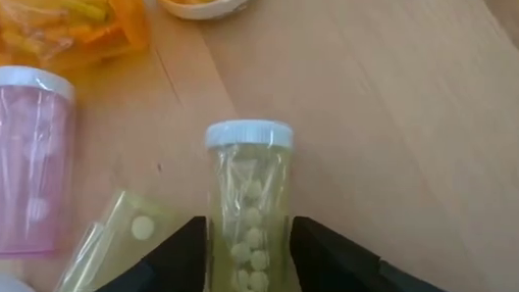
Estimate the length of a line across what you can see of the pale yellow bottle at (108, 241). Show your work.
Actual span ≈ 4.7 cm
Edge pixels: (57, 284), (156, 202)
Apparent span = √((156 − 57)² + (284 − 202)²) = 129 px
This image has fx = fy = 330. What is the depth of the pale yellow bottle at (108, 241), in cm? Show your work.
Depth = focal length × actual span ÷ apparent span = 330 × 4.7 ÷ 129 = 12.0 cm
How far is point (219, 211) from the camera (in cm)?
10.2
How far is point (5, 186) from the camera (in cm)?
10.7
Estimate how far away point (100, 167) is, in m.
0.12
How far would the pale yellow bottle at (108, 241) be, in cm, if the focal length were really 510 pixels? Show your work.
Depth = focal length × actual span ÷ apparent span = 510 × 4.7 ÷ 129 = 18.6 cm
